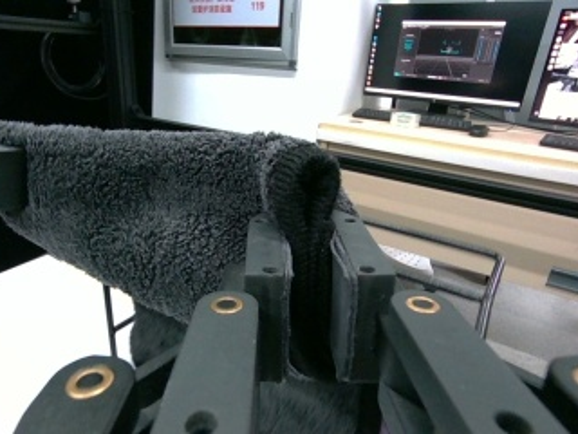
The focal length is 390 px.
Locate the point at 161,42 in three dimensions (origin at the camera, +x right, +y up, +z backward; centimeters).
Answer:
(-54.2, 74.0, -163.2)

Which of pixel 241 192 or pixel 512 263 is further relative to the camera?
pixel 512 263

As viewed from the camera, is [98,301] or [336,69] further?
[336,69]

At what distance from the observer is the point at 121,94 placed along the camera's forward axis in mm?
1473

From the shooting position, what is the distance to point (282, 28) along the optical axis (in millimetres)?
1372

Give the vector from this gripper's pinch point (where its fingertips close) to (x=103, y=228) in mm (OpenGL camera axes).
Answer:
(-59, 3, -4)

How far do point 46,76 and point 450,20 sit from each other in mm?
1526

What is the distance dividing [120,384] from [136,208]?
0.07 metres

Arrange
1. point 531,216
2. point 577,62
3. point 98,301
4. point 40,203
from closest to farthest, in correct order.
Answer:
point 40,203 < point 98,301 < point 531,216 < point 577,62

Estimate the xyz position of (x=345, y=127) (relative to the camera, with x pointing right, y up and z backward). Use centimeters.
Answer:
(19.9, 31.7, -140.5)

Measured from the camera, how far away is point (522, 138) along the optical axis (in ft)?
4.49

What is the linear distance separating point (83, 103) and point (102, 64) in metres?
0.17

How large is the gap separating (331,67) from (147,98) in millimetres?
732

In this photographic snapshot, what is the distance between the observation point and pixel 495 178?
47.21 inches

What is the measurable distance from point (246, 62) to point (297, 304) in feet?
5.07

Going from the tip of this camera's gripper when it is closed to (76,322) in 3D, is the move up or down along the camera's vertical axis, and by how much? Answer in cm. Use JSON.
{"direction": "down", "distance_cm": 13.9}

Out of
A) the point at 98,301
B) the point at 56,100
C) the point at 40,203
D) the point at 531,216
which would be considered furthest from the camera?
the point at 56,100

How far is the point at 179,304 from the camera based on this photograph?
0.10 meters

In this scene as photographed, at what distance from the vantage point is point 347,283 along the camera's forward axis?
0.252 ft

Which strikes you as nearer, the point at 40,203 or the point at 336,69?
the point at 40,203

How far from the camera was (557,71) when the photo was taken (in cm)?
136.1

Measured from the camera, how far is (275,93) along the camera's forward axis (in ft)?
4.88

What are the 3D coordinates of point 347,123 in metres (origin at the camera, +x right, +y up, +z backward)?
(0.213, 0.342, -1.454)

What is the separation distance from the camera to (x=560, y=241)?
1.20m

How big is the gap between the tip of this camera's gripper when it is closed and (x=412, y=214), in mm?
1371

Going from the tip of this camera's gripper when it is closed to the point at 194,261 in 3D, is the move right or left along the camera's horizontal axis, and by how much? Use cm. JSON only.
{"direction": "left", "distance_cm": 2.7}

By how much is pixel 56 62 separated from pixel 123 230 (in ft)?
5.31
